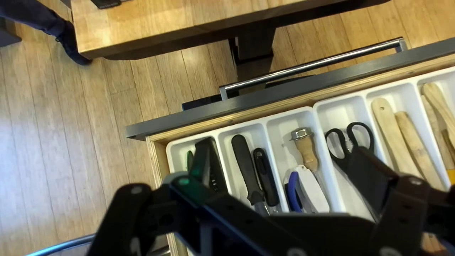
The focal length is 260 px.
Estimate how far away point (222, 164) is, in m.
0.48
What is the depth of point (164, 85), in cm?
137.2
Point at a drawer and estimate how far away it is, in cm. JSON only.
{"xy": [343, 100], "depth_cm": 48.2}
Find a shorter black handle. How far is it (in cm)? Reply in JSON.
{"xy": [260, 155], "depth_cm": 50.5}
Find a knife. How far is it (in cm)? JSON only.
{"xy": [240, 148], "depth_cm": 50.6}
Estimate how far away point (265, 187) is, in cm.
49.1
